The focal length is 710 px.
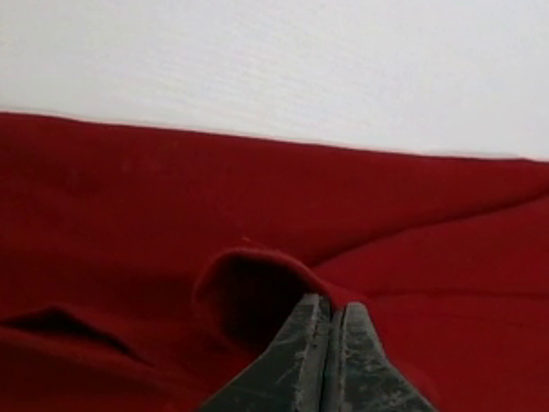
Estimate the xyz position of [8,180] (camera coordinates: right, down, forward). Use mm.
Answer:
(-87, -8, 247)

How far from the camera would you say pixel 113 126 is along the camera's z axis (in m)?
0.269

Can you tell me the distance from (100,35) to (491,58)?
0.711ft

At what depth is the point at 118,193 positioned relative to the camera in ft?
0.876

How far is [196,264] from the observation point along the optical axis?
0.279 m

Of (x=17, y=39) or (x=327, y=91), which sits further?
(x=327, y=91)

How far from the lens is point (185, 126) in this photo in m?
0.287

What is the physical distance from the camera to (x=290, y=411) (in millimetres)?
86

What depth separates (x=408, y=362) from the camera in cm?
32.9

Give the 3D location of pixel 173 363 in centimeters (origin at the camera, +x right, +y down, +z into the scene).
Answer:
(-3.6, 5.7, 26.2)

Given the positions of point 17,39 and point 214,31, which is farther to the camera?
point 214,31

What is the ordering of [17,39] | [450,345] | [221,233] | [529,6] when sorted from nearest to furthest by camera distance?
1. [17,39]
2. [221,233]
3. [450,345]
4. [529,6]

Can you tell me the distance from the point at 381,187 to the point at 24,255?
0.160 meters

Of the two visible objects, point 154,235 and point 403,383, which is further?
point 154,235

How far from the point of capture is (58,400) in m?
0.250

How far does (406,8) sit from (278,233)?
0.455 ft

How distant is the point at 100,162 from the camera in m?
0.263

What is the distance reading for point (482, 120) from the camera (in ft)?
1.240

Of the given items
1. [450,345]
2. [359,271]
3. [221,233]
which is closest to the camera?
[221,233]

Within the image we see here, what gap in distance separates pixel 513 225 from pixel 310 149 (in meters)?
0.132

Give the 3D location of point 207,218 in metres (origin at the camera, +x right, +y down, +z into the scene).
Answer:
(-0.026, 0.005, 0.285)

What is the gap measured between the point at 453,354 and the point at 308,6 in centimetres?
18.1

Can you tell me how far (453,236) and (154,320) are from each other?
157 millimetres
